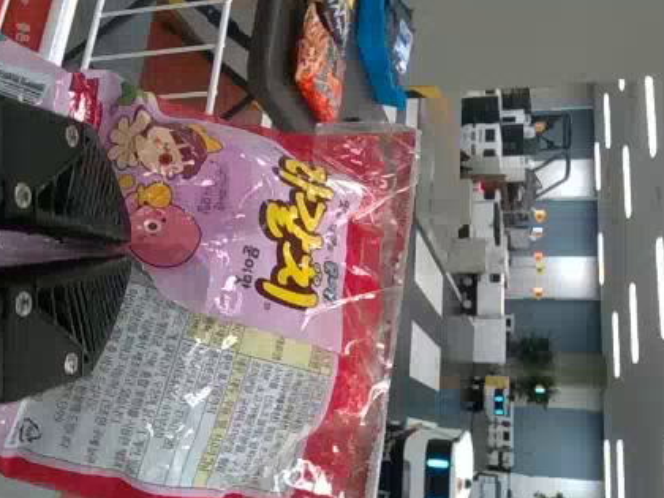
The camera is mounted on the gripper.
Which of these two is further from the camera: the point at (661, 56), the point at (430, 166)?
point at (430, 166)
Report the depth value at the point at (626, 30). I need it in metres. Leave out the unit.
1.91
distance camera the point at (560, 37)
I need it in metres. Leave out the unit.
1.97
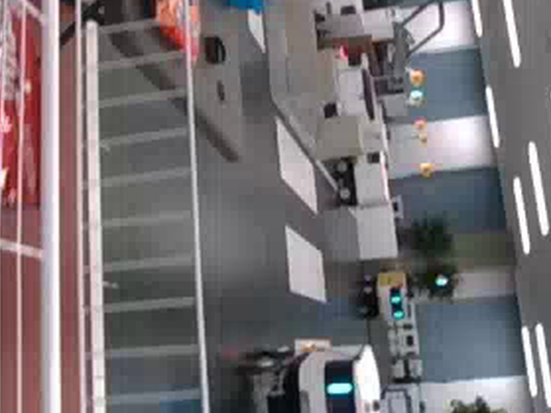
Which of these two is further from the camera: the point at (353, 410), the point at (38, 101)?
point at (353, 410)
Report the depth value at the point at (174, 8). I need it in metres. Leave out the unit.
1.29
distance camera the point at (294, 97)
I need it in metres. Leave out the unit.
6.22
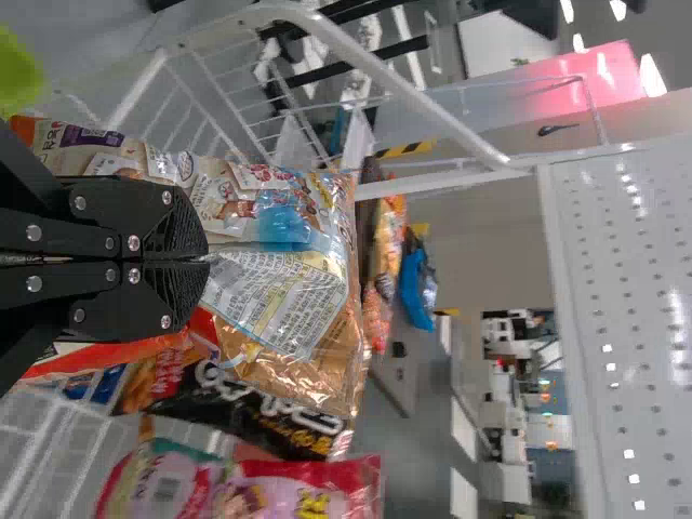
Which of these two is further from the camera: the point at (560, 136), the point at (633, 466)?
point at (560, 136)
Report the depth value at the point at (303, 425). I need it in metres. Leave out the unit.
0.34
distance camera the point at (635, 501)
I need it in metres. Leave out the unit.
0.28
